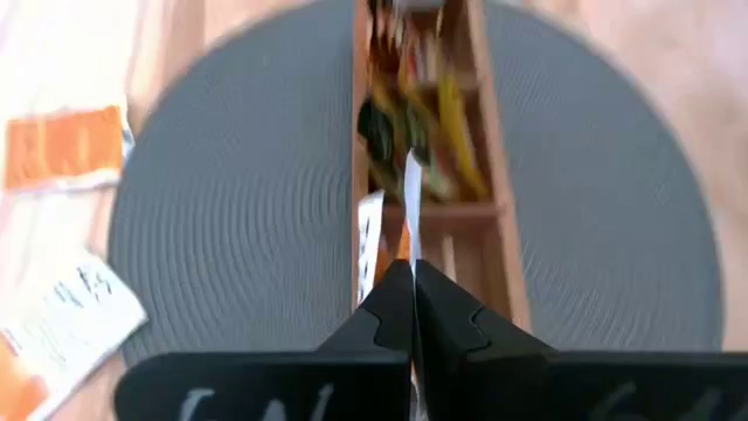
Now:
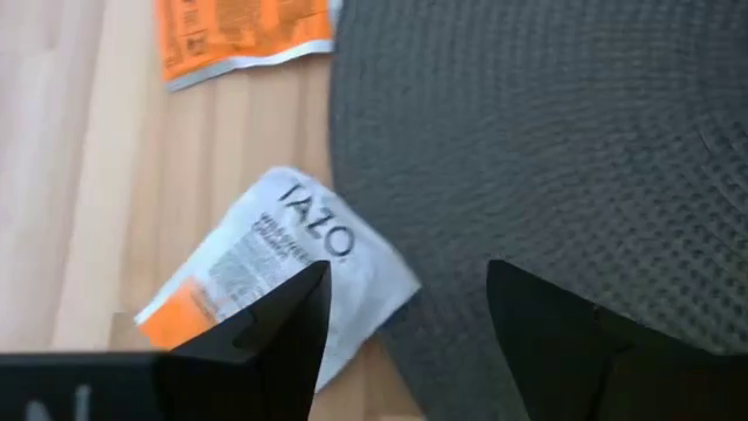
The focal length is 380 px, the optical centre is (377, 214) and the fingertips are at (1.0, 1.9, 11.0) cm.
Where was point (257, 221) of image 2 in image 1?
[56, 286]
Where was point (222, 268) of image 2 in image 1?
[26, 316]
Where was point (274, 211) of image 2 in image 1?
[66, 279]
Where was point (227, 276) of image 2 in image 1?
[28, 320]
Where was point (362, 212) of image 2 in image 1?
[120, 274]
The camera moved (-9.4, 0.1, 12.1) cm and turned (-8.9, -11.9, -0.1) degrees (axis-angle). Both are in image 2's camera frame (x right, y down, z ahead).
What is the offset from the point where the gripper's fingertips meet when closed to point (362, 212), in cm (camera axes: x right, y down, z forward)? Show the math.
In image 1: (120, 274)
Lens distortion: small
Without the rotation = (120, 274) rotated by (8.9, 11.9, 0.1) degrees = (224, 211)
Shift in x = 224 - 362 = -138 px
Pixels from centre = 224 - 377 = -153 px
Depth = (focal length * move right - pixels from centre * move ahead) / shift = (380 * (-9.4) - (-153) * 12.1) / (-138) = (-3572 - (-1851.3)) / (-138) = -1720.7 / (-138) = 12.5 cm
Right of the camera = (x - centre x) * depth / focal length = (362 - 377) * 12.5 / 380 = -0.5 cm
Down from the camera = (y - centre y) * depth / focal length = (212 - 214) * 12.5 / 380 = -0.1 cm
Offset = (right, down, depth) - fingertips = (-0.5, -0.1, 12.5) - (1.0, 1.9, 11.0) = (-1.5, -2.0, 1.5) cm
Between the fingers? no
